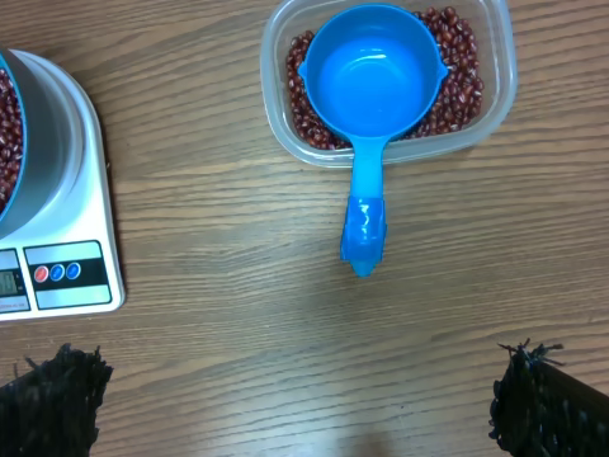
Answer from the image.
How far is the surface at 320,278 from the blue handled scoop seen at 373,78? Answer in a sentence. In the real scene, the surface at 320,278 and the blue handled scoop seen at 373,78 are separated by 0.162 metres, point to point.
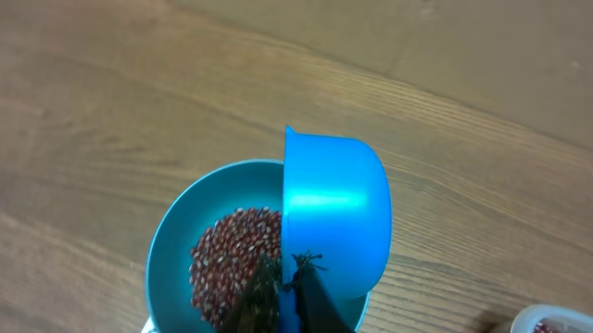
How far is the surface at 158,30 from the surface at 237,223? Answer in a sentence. In the real scene, the surface at 158,30 and the surface at 237,223 are separated by 0.341 metres, point to point.
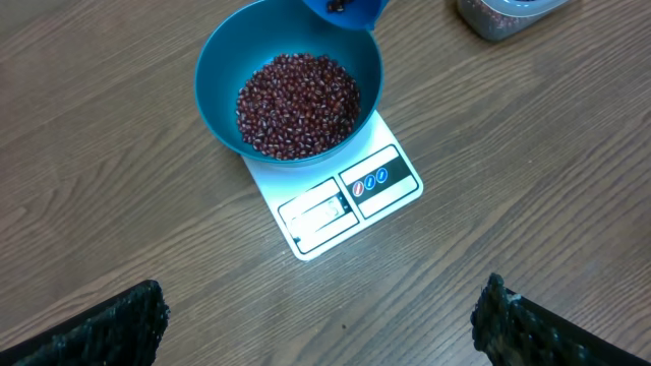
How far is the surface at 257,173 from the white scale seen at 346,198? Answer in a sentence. In the real scene, the surface at 257,173 and the white scale seen at 346,198 are separated by 0.098 metres, point to point.
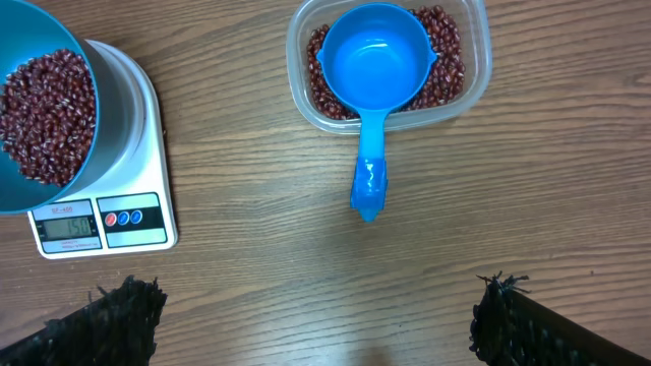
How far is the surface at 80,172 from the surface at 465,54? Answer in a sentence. In the real scene, the surface at 80,172 and the surface at 465,54 are separated by 0.326 metres, point to point.
